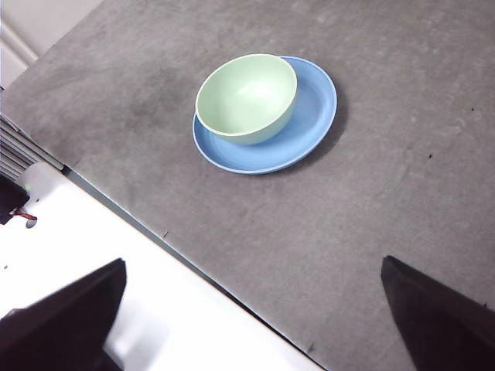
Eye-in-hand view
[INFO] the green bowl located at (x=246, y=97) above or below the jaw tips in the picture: Above
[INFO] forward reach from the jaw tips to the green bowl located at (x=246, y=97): 406 millimetres
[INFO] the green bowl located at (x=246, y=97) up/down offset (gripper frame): Up 7 millimetres
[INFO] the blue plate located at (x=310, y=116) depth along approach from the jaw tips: 360 millimetres
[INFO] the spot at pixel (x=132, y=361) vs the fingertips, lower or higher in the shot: Lower
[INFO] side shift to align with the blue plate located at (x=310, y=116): Right 75 millimetres
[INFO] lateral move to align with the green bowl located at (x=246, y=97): Left 11 millimetres
